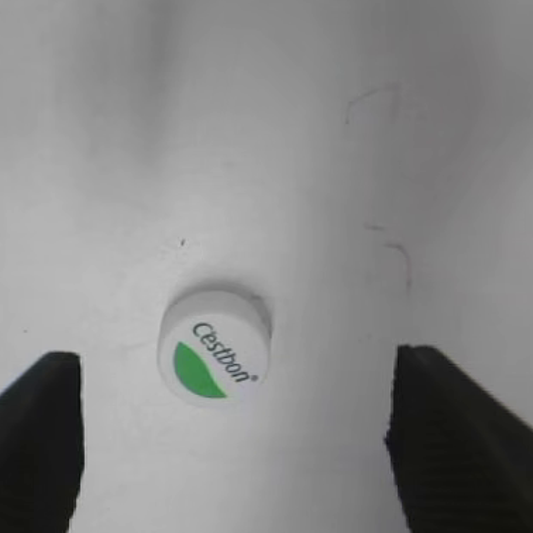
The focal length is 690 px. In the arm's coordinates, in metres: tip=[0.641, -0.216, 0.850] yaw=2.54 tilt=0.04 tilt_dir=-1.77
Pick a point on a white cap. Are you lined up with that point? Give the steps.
White cap: at (215, 334)
Going straight down, the gripper lands at: (240, 251)
Error right in the picture ≈ -0.006 m
Error up in the picture ≈ -0.018 m
Picture right, in the arm's axes = (cos(yaw), sin(yaw)) = (cos(2.54), sin(2.54)) = (-0.824, 0.566)
Picture up, in the arm's axes = (-sin(yaw), cos(yaw)) = (-0.566, -0.824)
Move = error right · picture right + error up · picture up = -0.006 · (-0.824, 0.566) + (-0.018) · (-0.566, -0.824) = (0.015, 0.011) m
New position = tip + move = (0.641, -0.216) + (0.015, 0.011) = (0.656, -0.205) m
Distance to move = √(0.015² + 0.011²) = 0.019 m
Lined up (within 0.02 m)? 0.019 < 0.02, so yes
